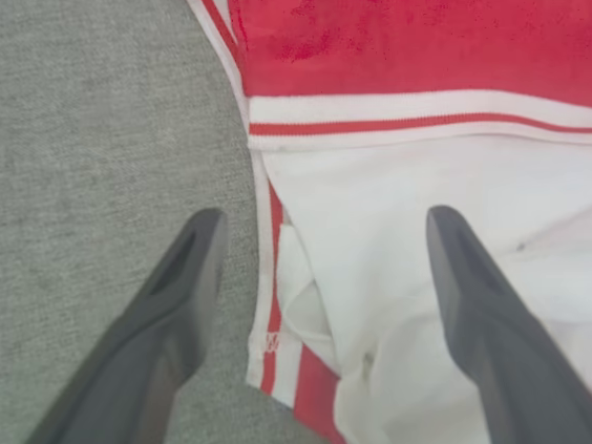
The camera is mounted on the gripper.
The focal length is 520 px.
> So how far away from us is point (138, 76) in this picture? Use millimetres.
177 millimetres.
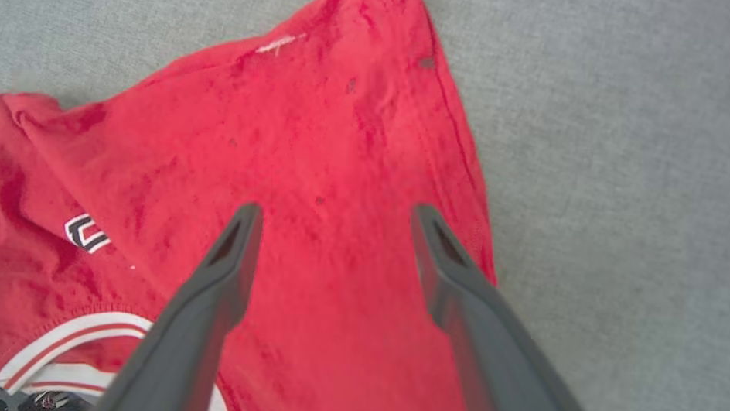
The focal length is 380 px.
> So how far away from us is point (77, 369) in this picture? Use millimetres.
225 millimetres.
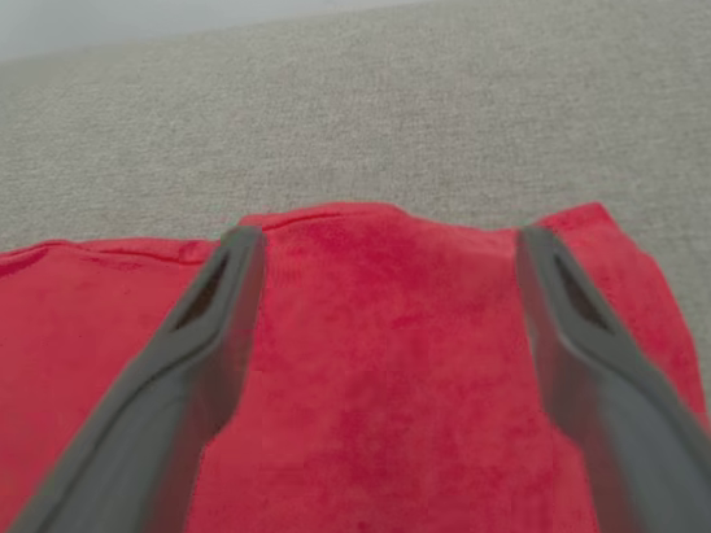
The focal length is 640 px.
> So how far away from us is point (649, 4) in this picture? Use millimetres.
276 millimetres.
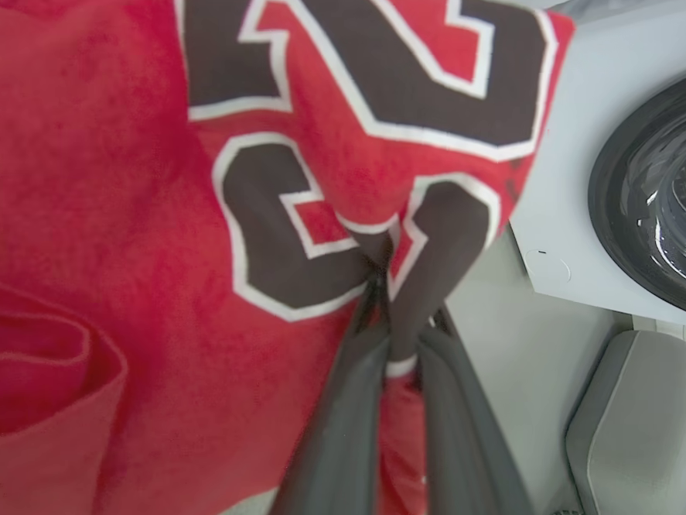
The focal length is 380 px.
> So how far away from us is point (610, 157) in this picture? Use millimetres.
467 millimetres.
